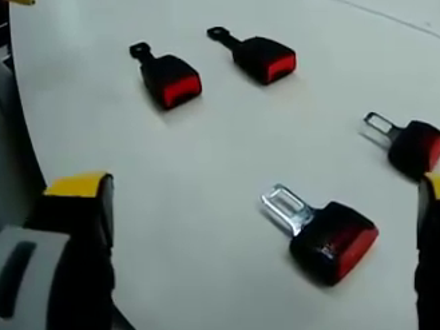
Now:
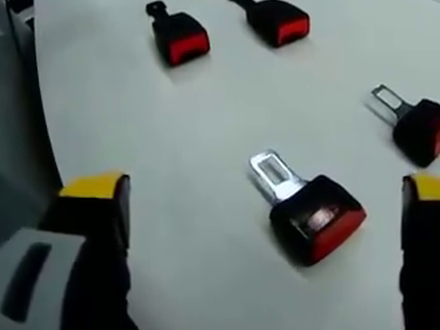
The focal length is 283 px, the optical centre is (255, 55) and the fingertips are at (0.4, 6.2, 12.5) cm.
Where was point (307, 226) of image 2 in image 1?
[330, 248]
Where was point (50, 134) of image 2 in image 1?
[42, 173]
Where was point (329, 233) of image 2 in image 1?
[349, 251]
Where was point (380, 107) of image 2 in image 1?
[373, 133]
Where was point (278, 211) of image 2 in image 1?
[297, 241]
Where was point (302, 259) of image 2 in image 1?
[325, 280]
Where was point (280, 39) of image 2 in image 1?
[269, 77]
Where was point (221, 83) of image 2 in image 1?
[216, 124]
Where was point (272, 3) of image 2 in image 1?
[257, 41]
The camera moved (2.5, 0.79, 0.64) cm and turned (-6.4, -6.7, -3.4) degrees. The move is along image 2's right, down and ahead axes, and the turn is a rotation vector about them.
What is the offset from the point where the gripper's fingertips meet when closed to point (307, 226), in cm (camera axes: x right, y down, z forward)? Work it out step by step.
Match in image 1: (330, 248)
Lens distortion: too large to triangulate
Depth ≈ 13.9 cm
Right of the camera ≈ 3.0 cm
Down from the camera ≈ 9.9 cm
Offset = (right, down, depth) − fingertips = (3.0, 9.9, 13.9) − (0.4, 6.2, 12.5) = (2.6, 3.7, 1.4) cm
Between the fingers? no
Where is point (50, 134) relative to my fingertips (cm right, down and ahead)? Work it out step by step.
Match in image 1: (42, 173)
Lens distortion: too large to triangulate
Depth ≈ 21.1 cm
Right of the camera ≈ -19.7 cm
Down from the camera ≈ 7.6 cm
Offset = (right, down, depth) − fingertips = (-19.7, 7.6, 21.1) − (0.4, 6.2, 12.5) = (-20.1, 1.4, 8.6) cm
Between the fingers? no
